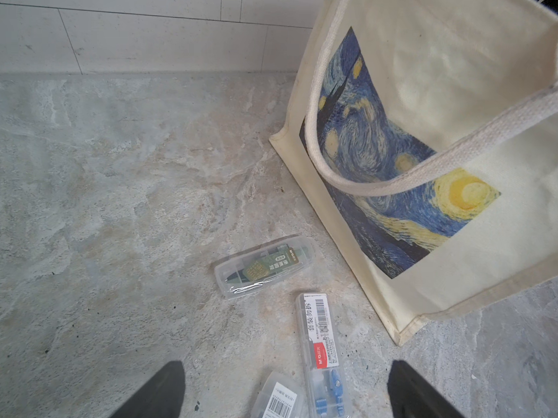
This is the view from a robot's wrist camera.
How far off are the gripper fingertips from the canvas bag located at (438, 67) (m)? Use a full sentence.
The Euclidean distance from the gripper fingertips to the canvas bag located at (438, 67) is 0.187 m.
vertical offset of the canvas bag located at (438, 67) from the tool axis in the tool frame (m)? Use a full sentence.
The up/down move of the end effector in its own frame that lines it up with the canvas bag located at (438, 67) is 0.097 m up.
